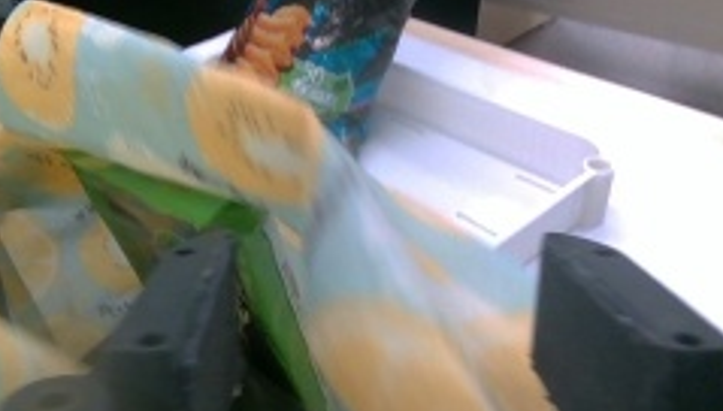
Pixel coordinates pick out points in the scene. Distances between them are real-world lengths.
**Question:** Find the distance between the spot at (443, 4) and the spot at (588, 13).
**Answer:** ~0.41 m

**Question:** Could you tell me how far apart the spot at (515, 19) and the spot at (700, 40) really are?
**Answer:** ~0.48 m

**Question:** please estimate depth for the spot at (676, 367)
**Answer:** ~0.07 m

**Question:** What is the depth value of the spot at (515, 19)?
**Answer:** ~1.82 m

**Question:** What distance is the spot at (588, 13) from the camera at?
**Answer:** ~1.66 m

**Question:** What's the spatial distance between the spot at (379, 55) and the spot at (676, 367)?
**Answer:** ~0.39 m

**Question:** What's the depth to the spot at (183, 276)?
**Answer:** ~0.09 m

